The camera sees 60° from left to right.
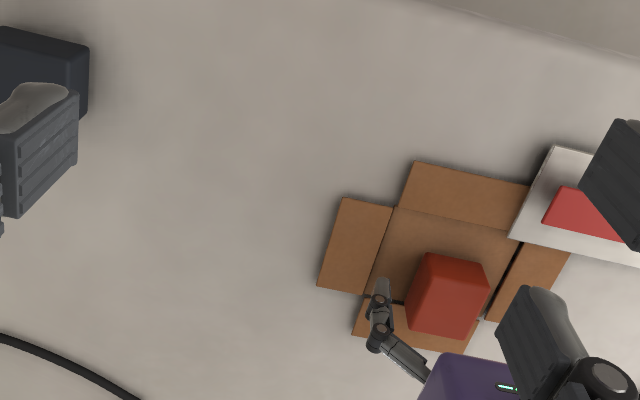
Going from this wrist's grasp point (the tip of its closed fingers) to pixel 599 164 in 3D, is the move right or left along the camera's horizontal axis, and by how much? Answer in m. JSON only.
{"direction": "right", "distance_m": 0.068}

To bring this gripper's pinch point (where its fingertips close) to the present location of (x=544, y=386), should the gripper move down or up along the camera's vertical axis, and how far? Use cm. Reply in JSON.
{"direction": "down", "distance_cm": 5.2}

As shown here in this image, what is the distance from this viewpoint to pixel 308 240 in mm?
538

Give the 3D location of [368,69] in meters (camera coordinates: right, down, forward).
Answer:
(0.040, -0.107, 0.451)

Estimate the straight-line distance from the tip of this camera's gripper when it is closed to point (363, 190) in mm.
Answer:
364

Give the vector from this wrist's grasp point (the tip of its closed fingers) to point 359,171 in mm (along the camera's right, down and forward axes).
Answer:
(35, -22, 352)

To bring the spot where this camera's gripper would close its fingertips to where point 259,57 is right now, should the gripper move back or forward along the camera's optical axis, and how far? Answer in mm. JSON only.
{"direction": "forward", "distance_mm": 301}

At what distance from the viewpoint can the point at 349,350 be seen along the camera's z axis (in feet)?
2.01

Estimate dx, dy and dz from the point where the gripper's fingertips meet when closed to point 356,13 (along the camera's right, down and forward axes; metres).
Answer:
(0.028, -0.141, 0.282)

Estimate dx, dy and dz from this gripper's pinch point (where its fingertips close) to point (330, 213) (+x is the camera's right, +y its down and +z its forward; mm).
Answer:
(9, 17, 375)

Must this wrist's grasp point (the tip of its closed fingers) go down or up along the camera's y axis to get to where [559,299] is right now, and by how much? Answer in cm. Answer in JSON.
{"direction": "down", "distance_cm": 3.3}

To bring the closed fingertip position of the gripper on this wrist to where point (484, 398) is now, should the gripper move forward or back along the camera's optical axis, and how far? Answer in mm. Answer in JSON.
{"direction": "forward", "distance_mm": 221}

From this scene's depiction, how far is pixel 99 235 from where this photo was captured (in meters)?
0.54

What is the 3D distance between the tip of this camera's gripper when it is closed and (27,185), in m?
0.07

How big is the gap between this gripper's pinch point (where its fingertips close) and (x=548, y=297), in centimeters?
7.2

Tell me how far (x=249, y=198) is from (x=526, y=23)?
0.88m

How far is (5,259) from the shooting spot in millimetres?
559

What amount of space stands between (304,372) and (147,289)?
0.20m

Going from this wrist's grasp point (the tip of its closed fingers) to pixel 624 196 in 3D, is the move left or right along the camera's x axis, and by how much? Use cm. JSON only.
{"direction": "right", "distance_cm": 6.8}

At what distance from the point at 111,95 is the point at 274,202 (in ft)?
0.56
